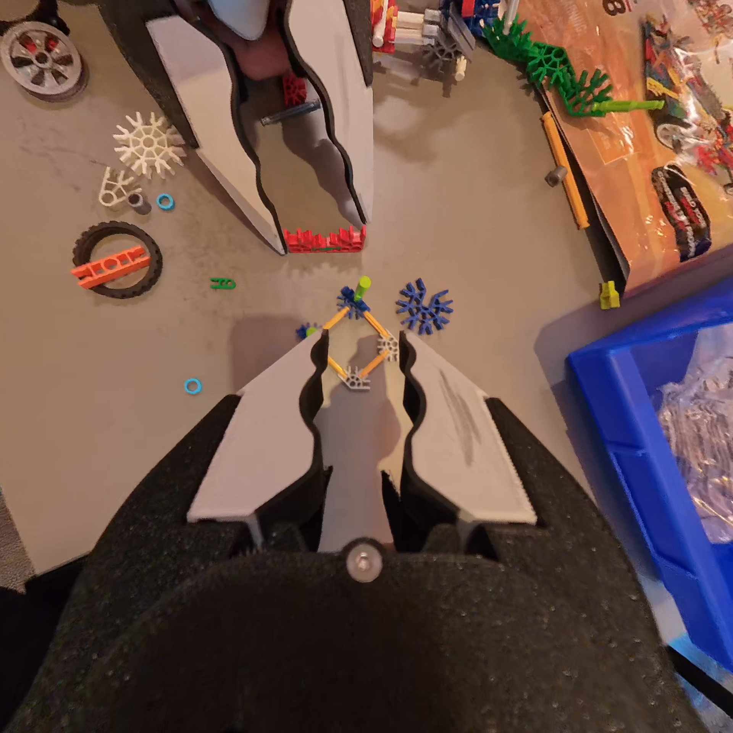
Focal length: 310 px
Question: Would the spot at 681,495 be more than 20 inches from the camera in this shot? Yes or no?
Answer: No.

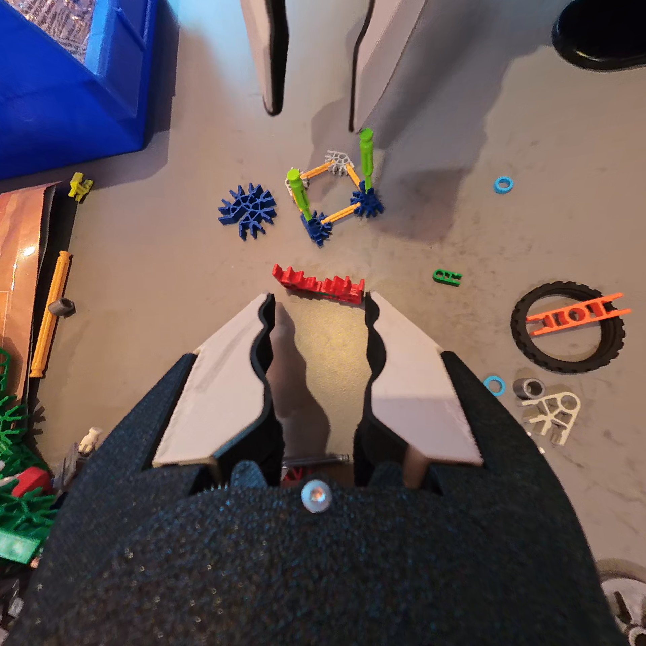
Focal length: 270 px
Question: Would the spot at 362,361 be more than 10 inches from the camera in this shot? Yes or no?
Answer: No.

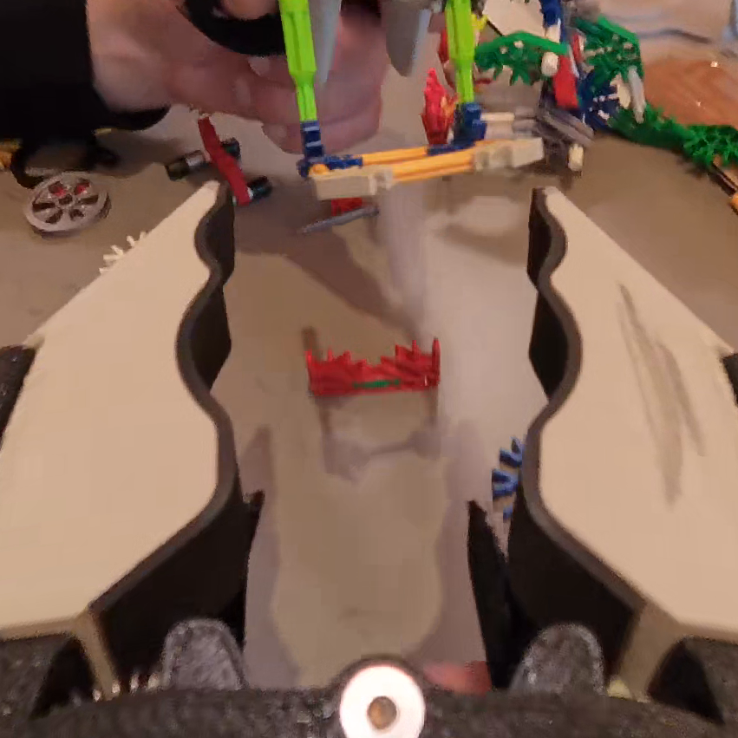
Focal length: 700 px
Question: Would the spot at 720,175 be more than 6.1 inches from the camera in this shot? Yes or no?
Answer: Yes.

